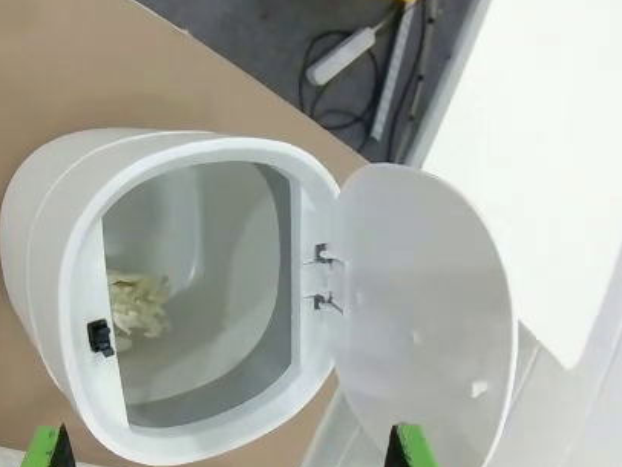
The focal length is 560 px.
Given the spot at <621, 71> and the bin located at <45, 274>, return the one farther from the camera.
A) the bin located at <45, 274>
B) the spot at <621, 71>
B

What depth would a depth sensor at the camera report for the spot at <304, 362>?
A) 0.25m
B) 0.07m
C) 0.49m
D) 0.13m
A

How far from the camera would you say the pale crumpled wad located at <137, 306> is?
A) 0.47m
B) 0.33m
B

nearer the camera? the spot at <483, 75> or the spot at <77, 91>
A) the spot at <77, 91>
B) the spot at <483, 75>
A

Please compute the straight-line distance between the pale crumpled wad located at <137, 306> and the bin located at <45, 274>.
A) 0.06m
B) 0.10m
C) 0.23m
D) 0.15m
D

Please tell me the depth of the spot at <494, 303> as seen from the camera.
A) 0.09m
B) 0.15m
B

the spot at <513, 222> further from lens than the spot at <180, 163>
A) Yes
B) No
A

